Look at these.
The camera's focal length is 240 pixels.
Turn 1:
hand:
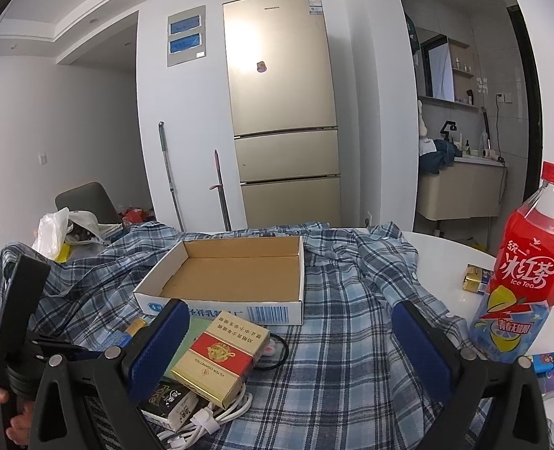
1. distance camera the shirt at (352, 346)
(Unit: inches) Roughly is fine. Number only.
9
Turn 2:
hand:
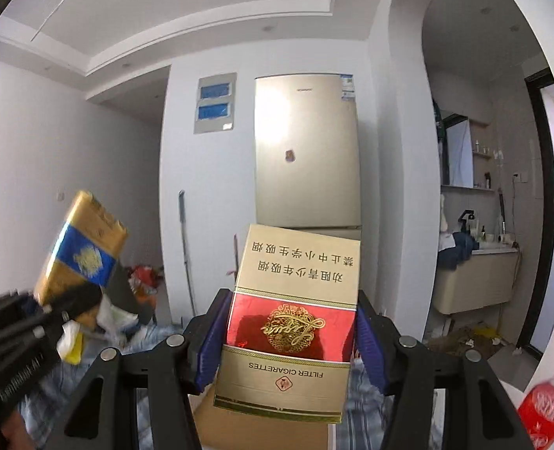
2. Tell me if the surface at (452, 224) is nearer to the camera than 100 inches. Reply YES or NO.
YES
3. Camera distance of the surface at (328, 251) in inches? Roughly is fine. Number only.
5
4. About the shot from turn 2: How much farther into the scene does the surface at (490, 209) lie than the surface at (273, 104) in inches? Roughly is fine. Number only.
12
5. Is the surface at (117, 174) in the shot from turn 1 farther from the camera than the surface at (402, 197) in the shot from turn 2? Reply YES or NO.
YES
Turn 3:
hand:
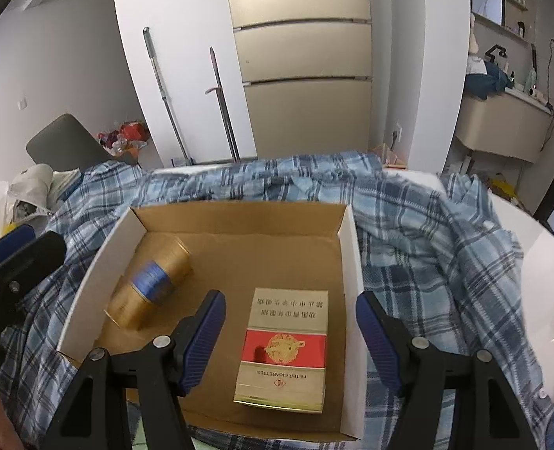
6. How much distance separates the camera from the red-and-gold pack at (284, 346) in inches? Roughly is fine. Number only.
6
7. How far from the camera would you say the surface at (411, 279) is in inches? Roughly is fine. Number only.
7
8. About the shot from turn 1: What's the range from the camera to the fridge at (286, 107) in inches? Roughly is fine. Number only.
43
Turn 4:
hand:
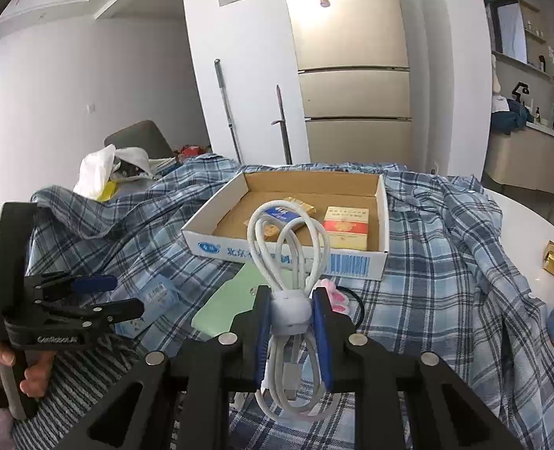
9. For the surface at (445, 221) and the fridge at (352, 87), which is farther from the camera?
fridge at (352, 87)
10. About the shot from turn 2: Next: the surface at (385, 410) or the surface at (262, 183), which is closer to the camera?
surface at (385, 410)
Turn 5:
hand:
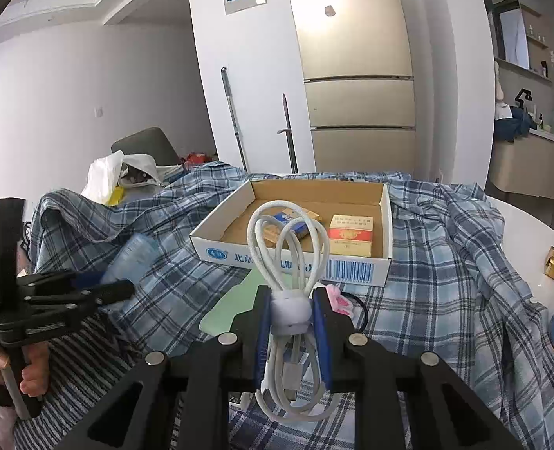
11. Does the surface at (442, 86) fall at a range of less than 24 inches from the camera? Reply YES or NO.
NO
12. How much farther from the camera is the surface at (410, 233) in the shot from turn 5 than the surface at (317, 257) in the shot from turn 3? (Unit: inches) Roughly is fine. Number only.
3
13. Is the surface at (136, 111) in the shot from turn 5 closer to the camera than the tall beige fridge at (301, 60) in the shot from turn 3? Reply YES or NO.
NO
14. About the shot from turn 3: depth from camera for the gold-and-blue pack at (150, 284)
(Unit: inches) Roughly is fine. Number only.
7
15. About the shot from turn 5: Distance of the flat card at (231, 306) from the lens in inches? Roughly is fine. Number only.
8
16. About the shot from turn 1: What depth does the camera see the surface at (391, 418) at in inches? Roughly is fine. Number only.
6
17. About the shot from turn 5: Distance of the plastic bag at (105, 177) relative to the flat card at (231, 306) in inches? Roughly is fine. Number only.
18
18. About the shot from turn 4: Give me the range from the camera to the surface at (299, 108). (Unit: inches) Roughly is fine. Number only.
61
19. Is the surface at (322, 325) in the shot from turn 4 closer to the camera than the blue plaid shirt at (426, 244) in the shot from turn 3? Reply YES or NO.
YES
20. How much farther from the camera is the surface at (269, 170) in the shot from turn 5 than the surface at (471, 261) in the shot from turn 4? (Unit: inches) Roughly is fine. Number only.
67
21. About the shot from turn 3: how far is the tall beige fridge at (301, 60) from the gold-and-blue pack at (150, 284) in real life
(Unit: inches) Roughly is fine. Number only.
36
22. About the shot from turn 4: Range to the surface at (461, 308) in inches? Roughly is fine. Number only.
7
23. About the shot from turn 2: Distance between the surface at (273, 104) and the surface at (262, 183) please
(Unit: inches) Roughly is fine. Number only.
17
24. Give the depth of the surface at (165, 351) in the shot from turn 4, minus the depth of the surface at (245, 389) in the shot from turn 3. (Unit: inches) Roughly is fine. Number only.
3
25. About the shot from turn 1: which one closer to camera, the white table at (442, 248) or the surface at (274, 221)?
white table at (442, 248)
